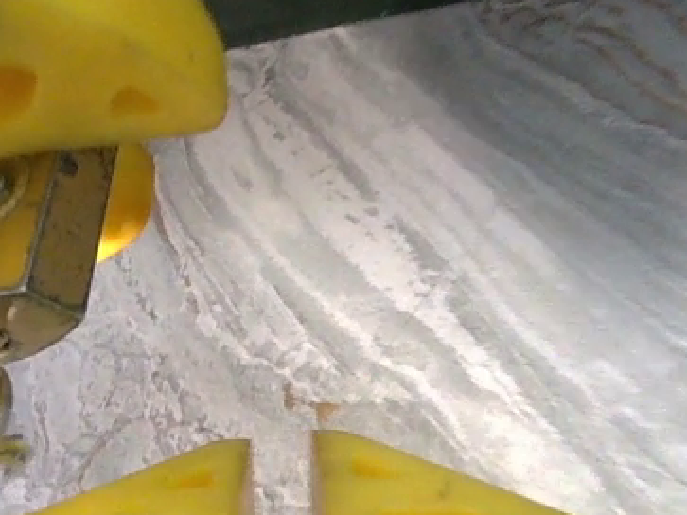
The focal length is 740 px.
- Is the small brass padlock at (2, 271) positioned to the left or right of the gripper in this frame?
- left
